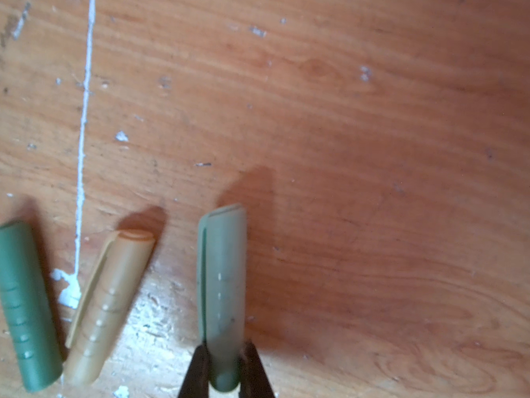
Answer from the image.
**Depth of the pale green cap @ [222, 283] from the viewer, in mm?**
The pale green cap @ [222, 283] sits about 83 millimeters away.

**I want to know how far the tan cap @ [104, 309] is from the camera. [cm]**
Somewhere near 9.0 centimeters.

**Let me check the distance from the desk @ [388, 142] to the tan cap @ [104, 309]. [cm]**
Estimated: 10.9 centimeters.

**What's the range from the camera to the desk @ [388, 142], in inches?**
Depth: 3.5 inches.

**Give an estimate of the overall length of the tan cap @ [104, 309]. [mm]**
Somewhere around 62 millimeters.

